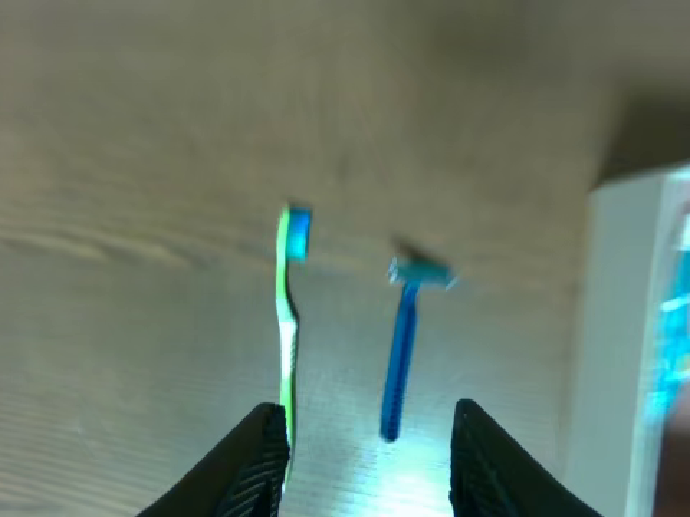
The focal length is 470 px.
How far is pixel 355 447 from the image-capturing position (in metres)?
0.305

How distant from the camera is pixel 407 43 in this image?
0.292 metres

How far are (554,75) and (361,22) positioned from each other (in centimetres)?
12.4

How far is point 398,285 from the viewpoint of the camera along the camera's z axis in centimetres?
29.8

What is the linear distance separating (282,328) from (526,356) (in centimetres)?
15.7

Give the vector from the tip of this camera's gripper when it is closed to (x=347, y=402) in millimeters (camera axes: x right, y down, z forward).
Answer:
(0, 61, 210)

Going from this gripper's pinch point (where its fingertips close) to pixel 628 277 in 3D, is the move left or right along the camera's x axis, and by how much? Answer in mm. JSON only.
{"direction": "right", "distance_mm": 140}

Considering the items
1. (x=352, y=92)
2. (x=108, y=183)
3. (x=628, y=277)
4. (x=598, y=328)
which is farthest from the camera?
(x=108, y=183)

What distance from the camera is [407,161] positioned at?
0.294 metres

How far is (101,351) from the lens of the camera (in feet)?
1.070

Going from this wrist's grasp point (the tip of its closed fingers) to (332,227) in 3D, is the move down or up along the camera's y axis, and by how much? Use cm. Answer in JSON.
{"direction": "up", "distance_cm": 5.4}

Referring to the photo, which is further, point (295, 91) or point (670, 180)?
point (295, 91)

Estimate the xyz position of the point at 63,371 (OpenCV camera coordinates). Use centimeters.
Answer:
(-19.7, 7.9, 33.0)

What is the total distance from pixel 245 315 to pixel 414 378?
0.119 meters

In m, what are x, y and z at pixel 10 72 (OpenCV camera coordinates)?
(-0.232, -0.129, 0.327)

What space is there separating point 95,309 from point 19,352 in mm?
67

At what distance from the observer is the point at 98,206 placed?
32.2cm

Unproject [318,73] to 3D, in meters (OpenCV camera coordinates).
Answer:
(-0.017, -0.118, 0.300)

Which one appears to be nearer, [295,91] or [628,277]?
[628,277]

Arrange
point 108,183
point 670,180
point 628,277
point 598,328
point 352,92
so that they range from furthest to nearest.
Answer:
1. point 108,183
2. point 352,92
3. point 598,328
4. point 628,277
5. point 670,180

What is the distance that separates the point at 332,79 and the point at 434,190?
0.096m

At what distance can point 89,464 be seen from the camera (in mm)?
331

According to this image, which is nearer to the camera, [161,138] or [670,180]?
[670,180]

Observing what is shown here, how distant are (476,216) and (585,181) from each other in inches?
2.72

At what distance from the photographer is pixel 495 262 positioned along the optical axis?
289 mm

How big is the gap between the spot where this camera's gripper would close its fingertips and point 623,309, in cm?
19.6

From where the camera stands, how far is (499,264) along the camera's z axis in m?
0.289
